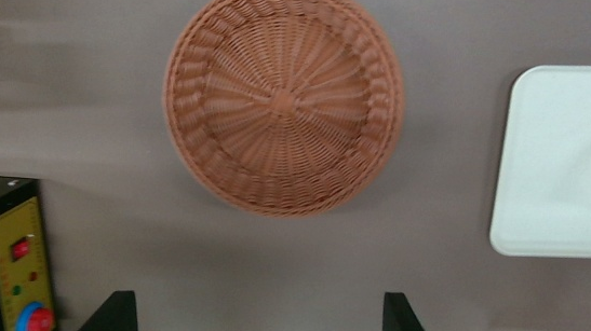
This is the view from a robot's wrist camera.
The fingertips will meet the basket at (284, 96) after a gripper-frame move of 0.1 cm to the right, 7.5 cm up and 40.1 cm forward.
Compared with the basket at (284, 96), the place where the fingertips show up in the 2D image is lower.
